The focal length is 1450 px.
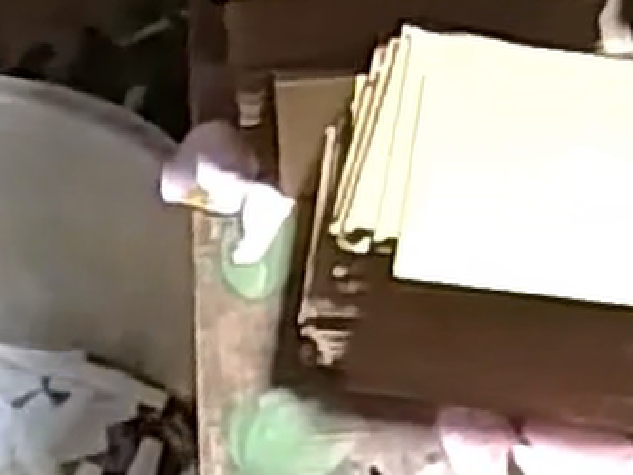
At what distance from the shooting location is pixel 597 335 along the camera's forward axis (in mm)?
504

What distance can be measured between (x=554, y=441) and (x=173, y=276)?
75.7cm

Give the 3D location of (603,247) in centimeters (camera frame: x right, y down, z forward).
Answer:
(9.2, 0.4, 45.8)

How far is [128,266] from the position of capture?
129.1 centimetres

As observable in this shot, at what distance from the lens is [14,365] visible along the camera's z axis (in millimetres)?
1401

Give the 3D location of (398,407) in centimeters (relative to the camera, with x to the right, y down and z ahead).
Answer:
(3.2, 6.7, 57.2)

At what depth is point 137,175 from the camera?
116.8 centimetres

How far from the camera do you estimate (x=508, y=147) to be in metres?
0.479

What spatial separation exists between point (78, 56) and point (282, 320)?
1053 mm

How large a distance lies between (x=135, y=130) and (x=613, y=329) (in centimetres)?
70.5

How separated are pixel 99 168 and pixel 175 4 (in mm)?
397

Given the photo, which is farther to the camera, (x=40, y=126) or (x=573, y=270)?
(x=40, y=126)

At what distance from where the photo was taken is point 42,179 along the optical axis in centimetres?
119.3

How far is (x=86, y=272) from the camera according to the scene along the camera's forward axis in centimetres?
130.6

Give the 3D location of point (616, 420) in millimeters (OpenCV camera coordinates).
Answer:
(117, 72, 557)

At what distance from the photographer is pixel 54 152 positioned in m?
1.165

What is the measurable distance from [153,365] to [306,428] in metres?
0.837

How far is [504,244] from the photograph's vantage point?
1.509ft

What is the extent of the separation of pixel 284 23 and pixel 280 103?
0.173 feet
